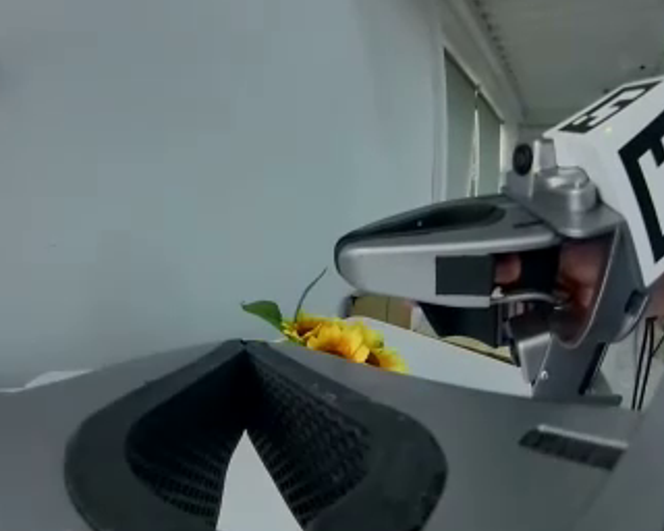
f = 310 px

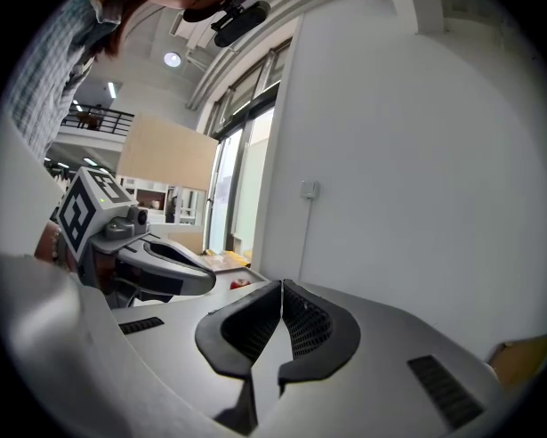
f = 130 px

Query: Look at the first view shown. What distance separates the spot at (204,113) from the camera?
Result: approximately 564 millimeters
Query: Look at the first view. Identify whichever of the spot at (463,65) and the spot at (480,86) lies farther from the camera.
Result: the spot at (480,86)
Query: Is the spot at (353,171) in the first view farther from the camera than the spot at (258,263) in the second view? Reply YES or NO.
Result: YES
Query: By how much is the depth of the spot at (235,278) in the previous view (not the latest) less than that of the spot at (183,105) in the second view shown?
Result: 2286 millimeters
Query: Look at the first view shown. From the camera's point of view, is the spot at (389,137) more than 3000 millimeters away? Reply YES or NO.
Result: NO
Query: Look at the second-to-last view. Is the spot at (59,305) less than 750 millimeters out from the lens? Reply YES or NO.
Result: YES
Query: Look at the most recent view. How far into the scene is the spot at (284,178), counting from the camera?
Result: approximately 754 millimeters
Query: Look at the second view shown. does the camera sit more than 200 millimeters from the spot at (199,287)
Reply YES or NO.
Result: NO
